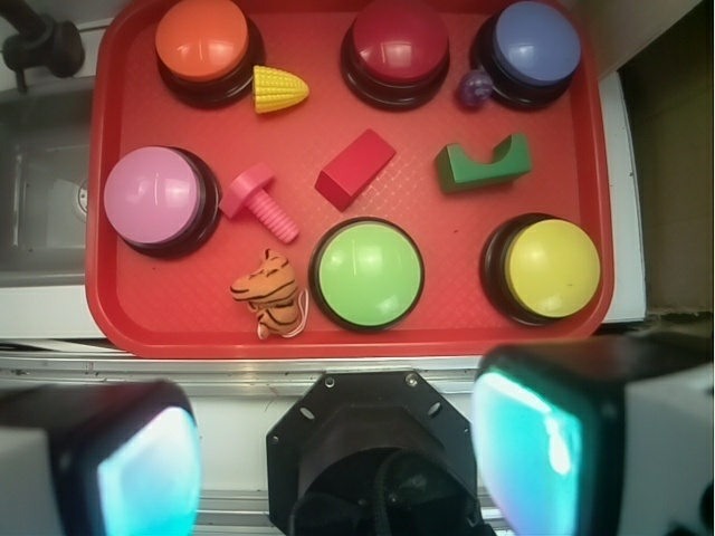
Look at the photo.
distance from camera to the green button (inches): 10.0
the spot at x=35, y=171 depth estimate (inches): 11.5
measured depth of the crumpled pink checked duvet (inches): not in frame
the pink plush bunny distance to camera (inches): not found
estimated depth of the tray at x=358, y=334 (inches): 11.1
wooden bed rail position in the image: no wooden bed rail in this image
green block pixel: x=483, y=166
